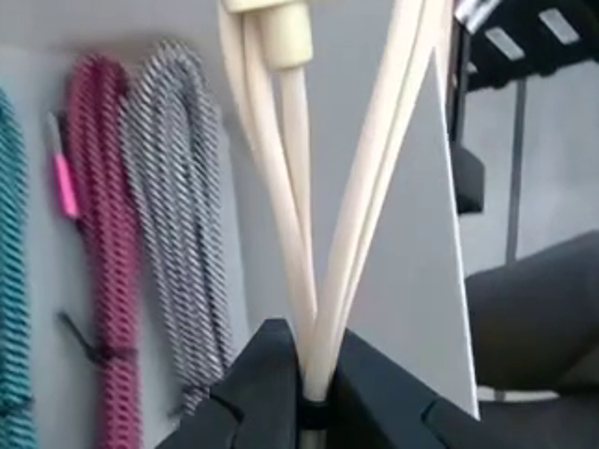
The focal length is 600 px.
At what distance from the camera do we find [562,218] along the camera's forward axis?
2531 millimetres

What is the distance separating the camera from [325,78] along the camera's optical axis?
18.1cm

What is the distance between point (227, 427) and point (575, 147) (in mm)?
2903

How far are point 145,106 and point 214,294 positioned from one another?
0.06 m

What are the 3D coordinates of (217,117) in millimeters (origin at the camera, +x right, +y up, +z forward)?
(-27, 34, 191)

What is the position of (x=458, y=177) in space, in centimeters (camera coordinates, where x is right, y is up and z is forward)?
(7.8, 2.3, 30.7)

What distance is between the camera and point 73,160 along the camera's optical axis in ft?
0.53

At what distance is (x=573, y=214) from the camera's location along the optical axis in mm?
2606

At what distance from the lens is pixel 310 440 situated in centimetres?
8.7

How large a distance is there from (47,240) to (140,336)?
0.04 meters

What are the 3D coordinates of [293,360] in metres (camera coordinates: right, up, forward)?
(-0.001, -0.020, 0.088)

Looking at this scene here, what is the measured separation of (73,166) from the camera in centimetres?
16.3

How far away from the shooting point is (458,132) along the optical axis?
32.5cm

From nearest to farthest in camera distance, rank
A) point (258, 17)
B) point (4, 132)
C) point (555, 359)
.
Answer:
point (258, 17) → point (4, 132) → point (555, 359)

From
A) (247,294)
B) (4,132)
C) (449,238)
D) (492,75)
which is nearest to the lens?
(4,132)

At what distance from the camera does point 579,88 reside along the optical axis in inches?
110.04

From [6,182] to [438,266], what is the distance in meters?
0.12

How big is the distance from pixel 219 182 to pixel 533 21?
0.38 m

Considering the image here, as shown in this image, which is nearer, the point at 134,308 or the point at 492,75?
the point at 134,308

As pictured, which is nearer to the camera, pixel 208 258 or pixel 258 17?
pixel 258 17

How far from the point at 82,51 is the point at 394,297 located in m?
0.11

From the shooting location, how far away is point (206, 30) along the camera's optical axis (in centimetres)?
17.8

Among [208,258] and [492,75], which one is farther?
[492,75]
